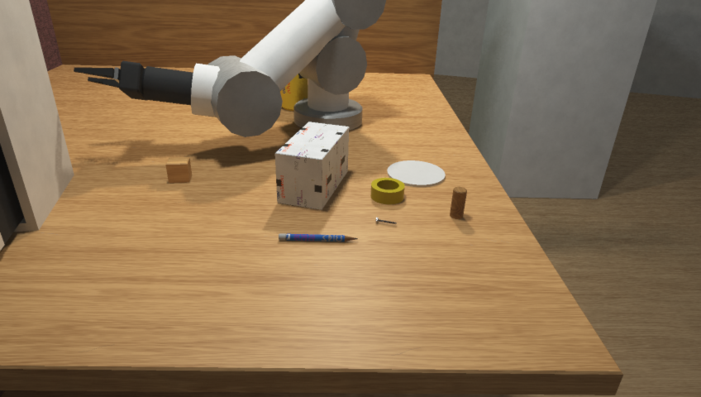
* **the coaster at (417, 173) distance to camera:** 77.4 centimeters
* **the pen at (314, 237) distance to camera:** 59.5 centimeters
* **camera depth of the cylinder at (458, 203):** 64.5 centimeters
